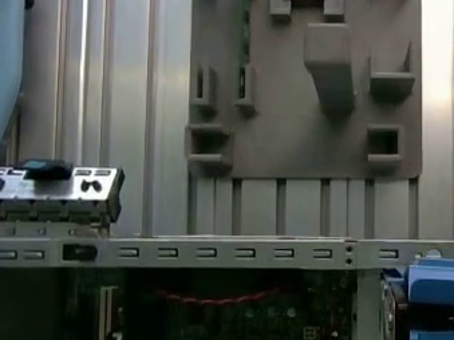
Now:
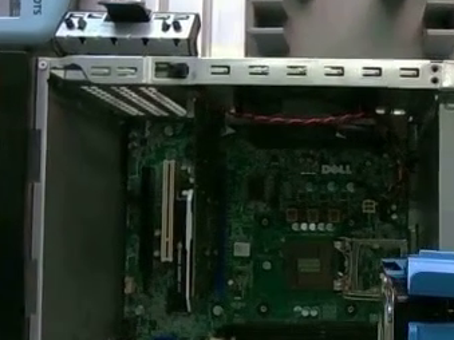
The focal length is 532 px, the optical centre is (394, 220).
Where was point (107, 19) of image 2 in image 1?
[27, 177]
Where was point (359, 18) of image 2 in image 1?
[303, 134]
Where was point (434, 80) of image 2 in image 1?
[348, 261]
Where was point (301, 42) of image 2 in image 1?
[245, 159]
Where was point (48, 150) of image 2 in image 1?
out of view
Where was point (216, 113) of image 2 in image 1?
hidden
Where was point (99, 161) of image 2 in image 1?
[31, 297]
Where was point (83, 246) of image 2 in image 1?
out of view
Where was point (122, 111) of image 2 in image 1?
hidden
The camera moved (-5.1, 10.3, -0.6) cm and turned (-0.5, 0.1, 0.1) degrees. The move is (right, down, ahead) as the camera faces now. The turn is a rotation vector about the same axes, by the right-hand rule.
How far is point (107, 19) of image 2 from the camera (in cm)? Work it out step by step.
In image 1: (27, 177)
Lens distortion: too large to triangulate
Depth by eye ≈ 34.9 cm
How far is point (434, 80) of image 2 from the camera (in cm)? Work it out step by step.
In image 1: (348, 261)
Lens distortion: small
Without the rotation = (348, 261) rotated by (0.5, -0.1, -0.1) degrees = (347, 256)
Disparity in y = 256 - 80 = 176 px
Pixels from centre = 256 - 220 = 36 px
Depth = (focal length × move down - pixels from centre × move ahead) / disparity = (532 × 10.3 - 36 × (-0.6)) / 176 = (5479.6 - (-21.6)) / 176 = 5501.2 / 176 = 31.3 cm
